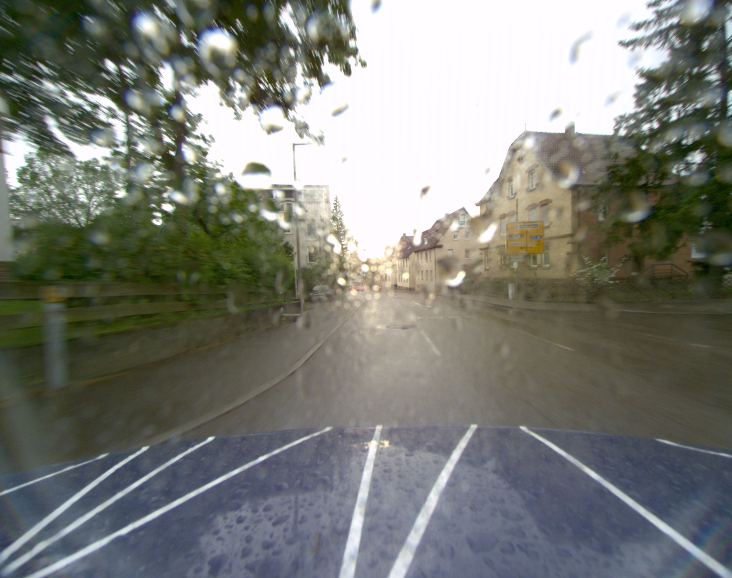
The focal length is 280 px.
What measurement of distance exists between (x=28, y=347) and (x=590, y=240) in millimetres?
24373

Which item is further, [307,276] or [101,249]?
[307,276]

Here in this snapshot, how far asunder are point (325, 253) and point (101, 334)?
96.8 ft

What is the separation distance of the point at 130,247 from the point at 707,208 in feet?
55.9

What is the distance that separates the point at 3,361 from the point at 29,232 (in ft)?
7.74

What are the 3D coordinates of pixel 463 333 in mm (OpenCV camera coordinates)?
(3008, 1354, 8405)

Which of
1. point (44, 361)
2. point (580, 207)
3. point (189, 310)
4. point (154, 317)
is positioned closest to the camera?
point (44, 361)

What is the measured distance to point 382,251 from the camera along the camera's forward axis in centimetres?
7671

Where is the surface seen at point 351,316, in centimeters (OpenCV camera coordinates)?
(-65, 133, 1392)

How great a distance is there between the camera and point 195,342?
6434 mm

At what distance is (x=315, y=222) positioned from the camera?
1334 inches

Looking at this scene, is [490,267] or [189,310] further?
[490,267]

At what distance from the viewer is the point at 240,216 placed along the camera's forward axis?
11.3 m

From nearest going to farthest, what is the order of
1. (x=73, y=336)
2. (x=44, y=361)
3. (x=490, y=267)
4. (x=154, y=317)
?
(x=44, y=361) → (x=73, y=336) → (x=154, y=317) → (x=490, y=267)

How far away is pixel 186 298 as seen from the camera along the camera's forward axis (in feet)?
22.4

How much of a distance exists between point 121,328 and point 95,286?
33.1 inches

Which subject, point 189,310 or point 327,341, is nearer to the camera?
point 189,310

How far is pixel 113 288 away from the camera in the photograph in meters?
5.29

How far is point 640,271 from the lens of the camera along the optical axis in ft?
61.5

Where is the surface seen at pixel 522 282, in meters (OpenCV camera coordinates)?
(12.69, -0.51, 21.96)

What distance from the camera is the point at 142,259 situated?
6.38 m

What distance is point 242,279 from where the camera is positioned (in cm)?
896

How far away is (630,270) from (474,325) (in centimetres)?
1690
